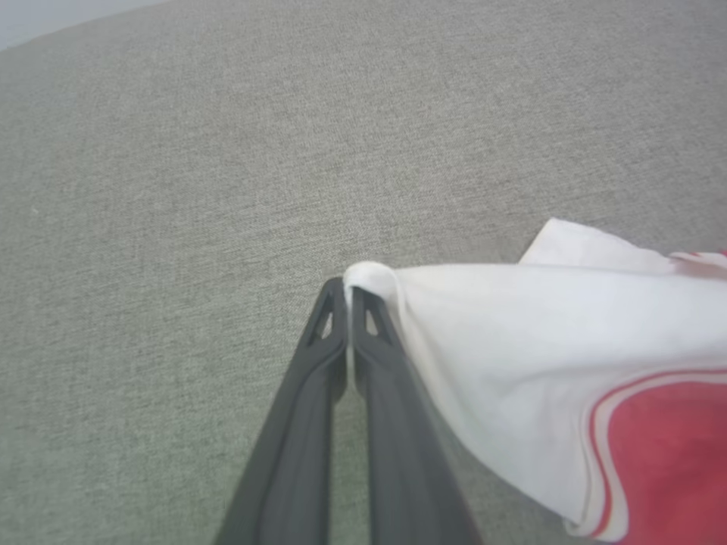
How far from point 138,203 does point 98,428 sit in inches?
3.97

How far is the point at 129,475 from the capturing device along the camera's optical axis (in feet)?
0.412

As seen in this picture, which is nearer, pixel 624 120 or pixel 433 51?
pixel 624 120

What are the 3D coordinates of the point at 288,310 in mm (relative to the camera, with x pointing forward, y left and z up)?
(145, 29, -15)

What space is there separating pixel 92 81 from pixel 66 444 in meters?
0.233

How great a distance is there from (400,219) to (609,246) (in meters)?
0.084

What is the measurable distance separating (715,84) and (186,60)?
31.4cm

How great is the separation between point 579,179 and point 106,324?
0.211 m

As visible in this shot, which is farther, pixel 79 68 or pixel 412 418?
pixel 79 68

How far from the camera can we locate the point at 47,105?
0.233 metres

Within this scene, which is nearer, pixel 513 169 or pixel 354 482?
pixel 354 482

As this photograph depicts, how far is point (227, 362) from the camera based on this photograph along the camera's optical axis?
13.9 cm

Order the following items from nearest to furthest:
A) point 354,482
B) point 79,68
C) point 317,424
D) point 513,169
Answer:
point 317,424, point 354,482, point 513,169, point 79,68

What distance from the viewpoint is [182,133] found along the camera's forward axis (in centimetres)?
19.8

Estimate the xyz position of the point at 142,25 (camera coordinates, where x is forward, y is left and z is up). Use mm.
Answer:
(284, 178, 199)

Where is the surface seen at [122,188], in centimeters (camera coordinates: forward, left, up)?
(18.3, 12.2, 4.3)

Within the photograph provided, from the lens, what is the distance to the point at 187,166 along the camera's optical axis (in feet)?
0.610

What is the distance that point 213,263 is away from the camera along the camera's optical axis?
0.516ft

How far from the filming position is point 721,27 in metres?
0.207

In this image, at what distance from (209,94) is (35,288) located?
0.136 m

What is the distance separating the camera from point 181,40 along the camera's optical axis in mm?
254

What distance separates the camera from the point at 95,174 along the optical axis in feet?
0.625

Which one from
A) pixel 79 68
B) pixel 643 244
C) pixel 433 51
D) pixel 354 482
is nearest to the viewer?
pixel 354 482
